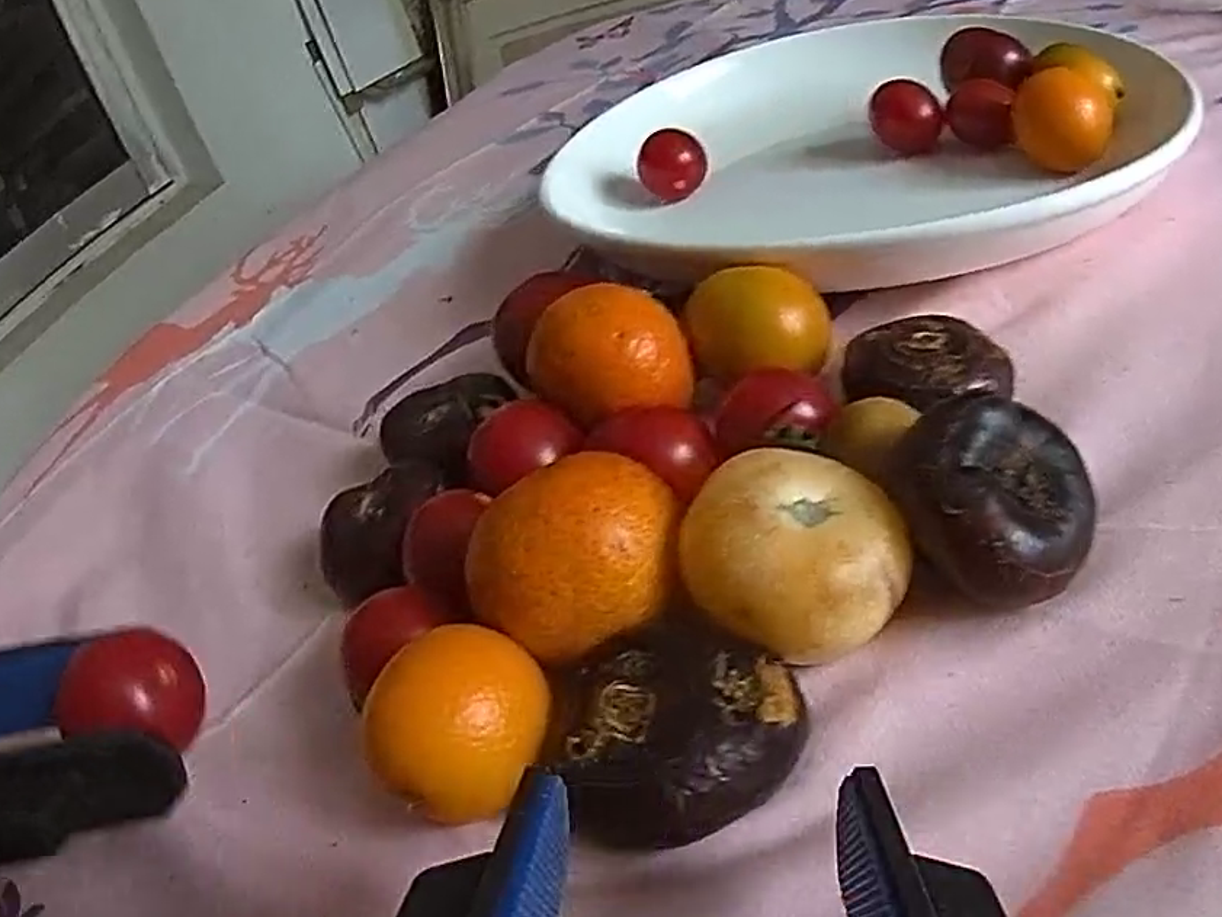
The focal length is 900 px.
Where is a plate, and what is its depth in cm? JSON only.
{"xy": [805, 191], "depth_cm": 32.3}
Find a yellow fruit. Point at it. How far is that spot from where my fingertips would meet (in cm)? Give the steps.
Where the fingertips would meet: pixel (711, 815), depth ≈ 12.9 cm
Yellow fruit: pixel (796, 557), depth ≈ 15.7 cm
Forward = object depth − fingertip depth = 15.7 − 12.9 = 2.8 cm
Right of the fingertips ≈ 1.5 cm
Down from the fingertips ≈ -3.8 cm
Straight-line distance = √(forward² + right² + down²) = √(2.8² + 1.5² + (-3.8)²) = 5.0 cm
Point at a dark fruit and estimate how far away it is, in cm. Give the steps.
Location: (990, 486)
Edge pixels: (917, 422), (1075, 573)
Size in the image = √((1075 − 917)² + (573 − 422)²) = 219 px
Actual size ≈ 4.1 cm
Distance from the camera = focal length × actual size ÷ size in the image = 900 × 4.1 ÷ 219 = 16.8 cm
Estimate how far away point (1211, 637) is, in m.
0.148
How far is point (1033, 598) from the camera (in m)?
0.156
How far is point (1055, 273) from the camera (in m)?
0.252
